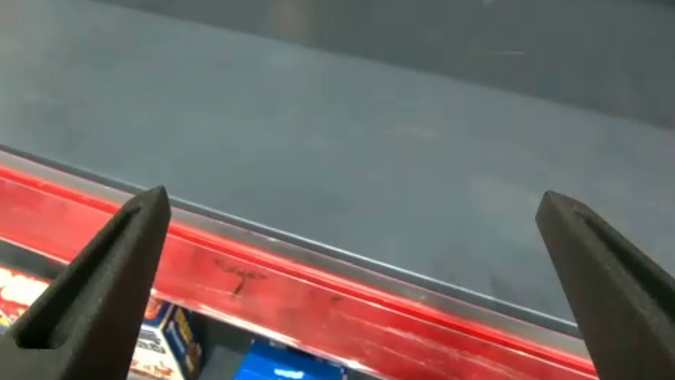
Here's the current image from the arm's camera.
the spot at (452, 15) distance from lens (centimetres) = 31
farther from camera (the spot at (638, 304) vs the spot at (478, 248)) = spot at (478, 248)
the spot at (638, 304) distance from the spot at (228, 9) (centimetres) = 28
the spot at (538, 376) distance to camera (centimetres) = 17
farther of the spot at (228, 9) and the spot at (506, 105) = spot at (228, 9)
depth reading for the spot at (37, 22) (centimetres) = 28
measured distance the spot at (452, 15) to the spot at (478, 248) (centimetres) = 18
